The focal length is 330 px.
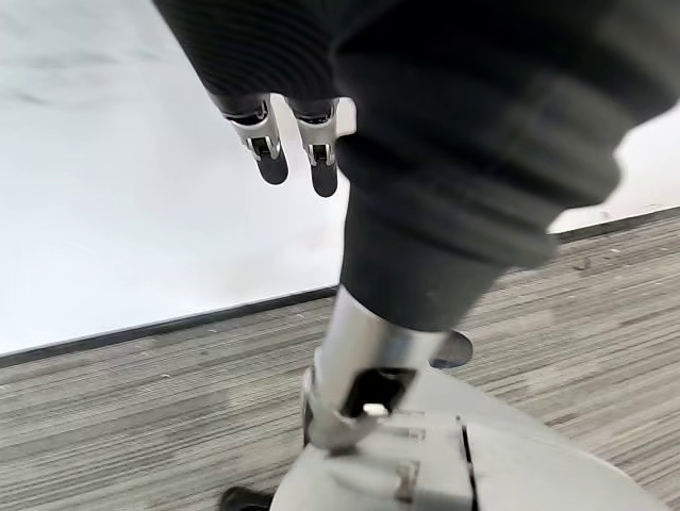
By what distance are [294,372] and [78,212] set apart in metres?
0.364

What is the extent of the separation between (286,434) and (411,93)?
0.565 m

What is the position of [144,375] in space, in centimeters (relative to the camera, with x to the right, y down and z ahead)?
(-29.9, 18.4, 51.3)

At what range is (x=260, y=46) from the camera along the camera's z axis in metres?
0.080

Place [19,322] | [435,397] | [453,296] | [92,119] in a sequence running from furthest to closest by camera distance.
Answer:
[19,322] → [92,119] → [435,397] → [453,296]

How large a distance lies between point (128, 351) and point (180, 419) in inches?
5.20

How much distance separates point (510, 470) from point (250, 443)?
0.502 metres

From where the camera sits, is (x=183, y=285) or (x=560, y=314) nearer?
(x=183, y=285)

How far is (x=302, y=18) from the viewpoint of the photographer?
0.069 meters

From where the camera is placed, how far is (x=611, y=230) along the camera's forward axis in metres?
0.723

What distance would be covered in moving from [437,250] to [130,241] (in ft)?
1.312

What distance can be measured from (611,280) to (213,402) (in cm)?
80.3

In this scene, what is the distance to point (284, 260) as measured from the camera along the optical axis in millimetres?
482

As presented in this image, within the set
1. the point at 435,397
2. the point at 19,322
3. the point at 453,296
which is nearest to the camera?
the point at 453,296

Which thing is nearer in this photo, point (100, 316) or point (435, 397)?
point (435, 397)

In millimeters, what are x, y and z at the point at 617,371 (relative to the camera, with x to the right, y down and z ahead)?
(547, 228, 640)

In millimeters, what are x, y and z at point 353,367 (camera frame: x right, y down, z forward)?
(3, 28, 81)

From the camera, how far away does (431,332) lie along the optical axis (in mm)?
78

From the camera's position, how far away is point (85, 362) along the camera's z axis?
0.506 meters

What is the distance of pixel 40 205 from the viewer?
309 mm

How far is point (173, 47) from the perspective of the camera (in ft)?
0.785

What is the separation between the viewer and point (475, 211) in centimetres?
6.1
